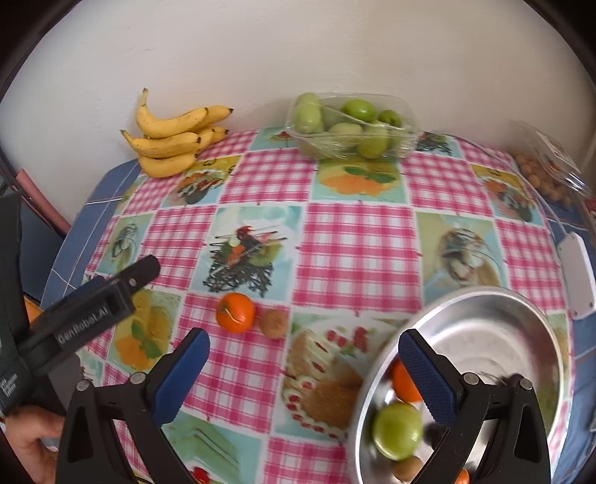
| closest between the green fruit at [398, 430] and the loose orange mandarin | the green fruit |
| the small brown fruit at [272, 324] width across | 24 mm |
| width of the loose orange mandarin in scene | 36 mm |
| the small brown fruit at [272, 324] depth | 186 mm |
